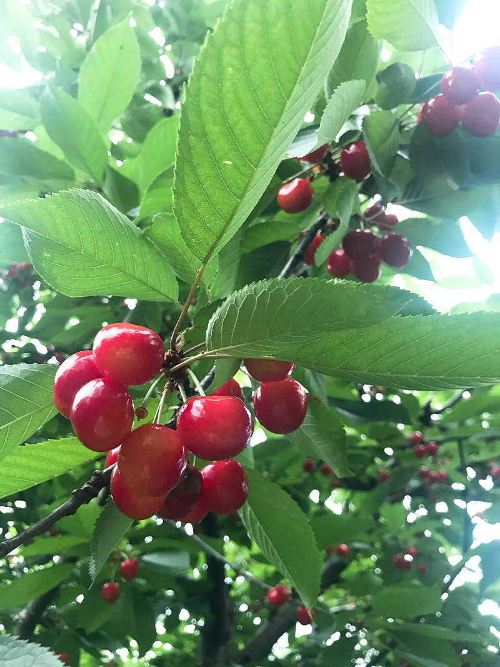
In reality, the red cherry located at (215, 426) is 2.2 cm wide.
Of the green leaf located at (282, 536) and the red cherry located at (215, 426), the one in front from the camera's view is the red cherry.
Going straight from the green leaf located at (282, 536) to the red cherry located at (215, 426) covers 9.0 cm.
